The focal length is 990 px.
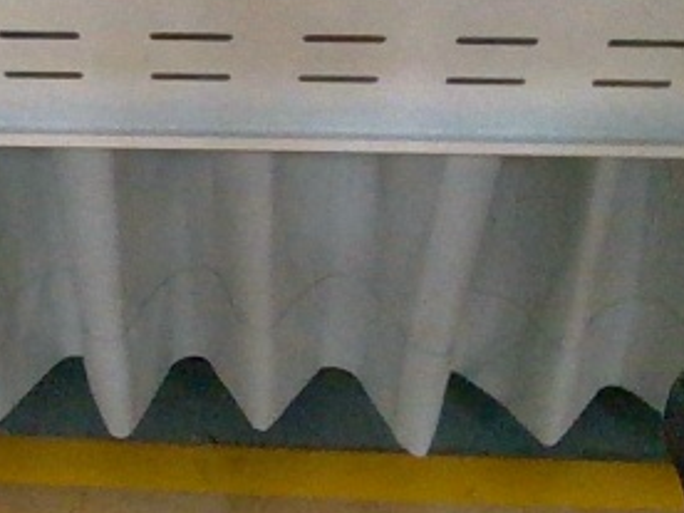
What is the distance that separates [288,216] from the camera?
0.707 m

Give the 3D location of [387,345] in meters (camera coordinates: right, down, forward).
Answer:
(0.033, 0.068, 0.791)

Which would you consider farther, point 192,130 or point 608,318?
point 608,318

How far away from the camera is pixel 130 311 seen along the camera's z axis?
74.3 centimetres

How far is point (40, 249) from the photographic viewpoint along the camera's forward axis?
74.5 centimetres

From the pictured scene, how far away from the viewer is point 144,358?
0.783 m

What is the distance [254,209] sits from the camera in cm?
67.6

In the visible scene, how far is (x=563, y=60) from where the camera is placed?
589mm

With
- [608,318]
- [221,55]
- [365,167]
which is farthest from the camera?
[608,318]

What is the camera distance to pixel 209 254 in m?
0.755

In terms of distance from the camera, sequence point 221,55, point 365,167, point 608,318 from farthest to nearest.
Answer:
point 608,318
point 365,167
point 221,55

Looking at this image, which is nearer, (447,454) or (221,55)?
(221,55)

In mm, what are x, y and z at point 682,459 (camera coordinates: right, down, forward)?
(33, 20, 107)

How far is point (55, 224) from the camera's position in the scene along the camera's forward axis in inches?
28.77

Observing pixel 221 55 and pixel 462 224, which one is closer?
pixel 221 55

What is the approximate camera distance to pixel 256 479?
2.582 ft

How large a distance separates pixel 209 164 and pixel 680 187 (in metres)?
0.328

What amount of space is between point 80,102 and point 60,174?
8.8cm

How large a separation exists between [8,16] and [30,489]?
0.391 m

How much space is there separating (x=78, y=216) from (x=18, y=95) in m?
0.127

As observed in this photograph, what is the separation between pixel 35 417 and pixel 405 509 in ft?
0.985

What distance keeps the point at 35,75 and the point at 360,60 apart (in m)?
0.191

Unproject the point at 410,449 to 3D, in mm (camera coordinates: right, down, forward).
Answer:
(51, 152, 821)
